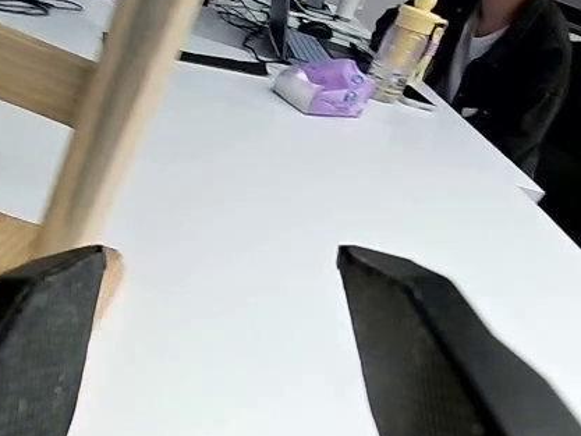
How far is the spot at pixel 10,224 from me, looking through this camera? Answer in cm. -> Maybe 23 cm.
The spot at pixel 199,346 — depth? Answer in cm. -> Depth: 23 cm.
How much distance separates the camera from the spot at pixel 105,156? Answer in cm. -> The depth is 15 cm.
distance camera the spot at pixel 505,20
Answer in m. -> I'd say 1.02 m.
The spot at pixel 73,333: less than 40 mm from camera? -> no
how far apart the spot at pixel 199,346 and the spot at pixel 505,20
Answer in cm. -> Approximately 107 cm.
